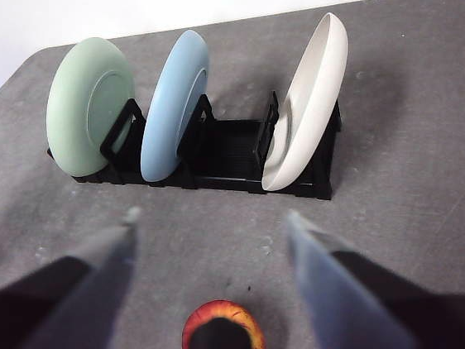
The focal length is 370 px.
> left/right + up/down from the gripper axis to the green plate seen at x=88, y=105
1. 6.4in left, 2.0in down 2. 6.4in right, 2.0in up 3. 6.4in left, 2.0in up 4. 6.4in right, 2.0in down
1
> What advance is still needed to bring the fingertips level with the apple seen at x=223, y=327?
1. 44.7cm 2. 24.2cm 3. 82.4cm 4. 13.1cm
4
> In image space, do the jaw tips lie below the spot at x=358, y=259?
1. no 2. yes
1
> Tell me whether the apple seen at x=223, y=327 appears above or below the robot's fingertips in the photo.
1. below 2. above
1
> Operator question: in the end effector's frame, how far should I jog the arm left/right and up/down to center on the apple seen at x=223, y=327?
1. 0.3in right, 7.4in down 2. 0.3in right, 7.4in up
1
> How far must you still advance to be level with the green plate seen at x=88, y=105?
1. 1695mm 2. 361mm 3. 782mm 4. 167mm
2
